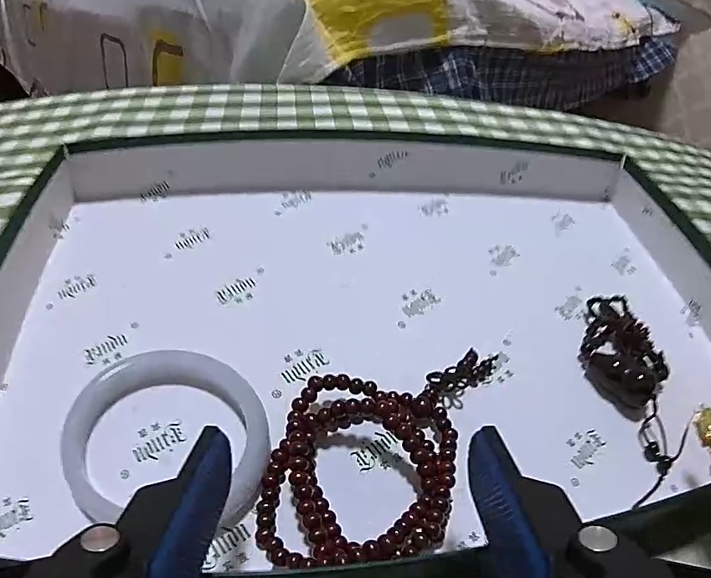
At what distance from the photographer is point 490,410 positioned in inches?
7.07

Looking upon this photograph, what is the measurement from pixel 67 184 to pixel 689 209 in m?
0.41

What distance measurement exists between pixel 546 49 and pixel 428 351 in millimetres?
764

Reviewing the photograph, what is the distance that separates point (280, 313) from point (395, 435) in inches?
2.75

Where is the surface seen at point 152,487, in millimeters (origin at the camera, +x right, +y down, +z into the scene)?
(-39, 38, 88)

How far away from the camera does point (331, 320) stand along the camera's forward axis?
0.674ft

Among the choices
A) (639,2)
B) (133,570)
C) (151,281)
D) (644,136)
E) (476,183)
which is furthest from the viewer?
(639,2)

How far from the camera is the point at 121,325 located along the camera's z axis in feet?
0.63

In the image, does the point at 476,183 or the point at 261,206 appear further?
the point at 476,183

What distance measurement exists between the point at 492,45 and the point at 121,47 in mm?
536

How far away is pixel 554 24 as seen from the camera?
76.4 cm

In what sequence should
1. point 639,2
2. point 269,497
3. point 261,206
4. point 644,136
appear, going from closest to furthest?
1. point 269,497
2. point 261,206
3. point 644,136
4. point 639,2

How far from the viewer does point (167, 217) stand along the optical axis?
24.5 centimetres

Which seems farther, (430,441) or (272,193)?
(272,193)

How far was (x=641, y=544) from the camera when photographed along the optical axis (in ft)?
0.46

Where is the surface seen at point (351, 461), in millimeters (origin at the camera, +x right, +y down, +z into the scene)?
(-1, 55, 160)

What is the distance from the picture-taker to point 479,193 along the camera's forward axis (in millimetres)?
291

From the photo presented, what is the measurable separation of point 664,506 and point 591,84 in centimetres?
112.5

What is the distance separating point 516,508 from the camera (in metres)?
0.08

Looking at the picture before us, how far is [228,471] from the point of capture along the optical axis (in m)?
0.11

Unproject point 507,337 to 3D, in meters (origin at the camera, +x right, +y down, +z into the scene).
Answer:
(0.063, 0.020, 0.208)

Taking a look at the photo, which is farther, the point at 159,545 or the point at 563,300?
the point at 563,300

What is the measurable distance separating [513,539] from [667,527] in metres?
0.12
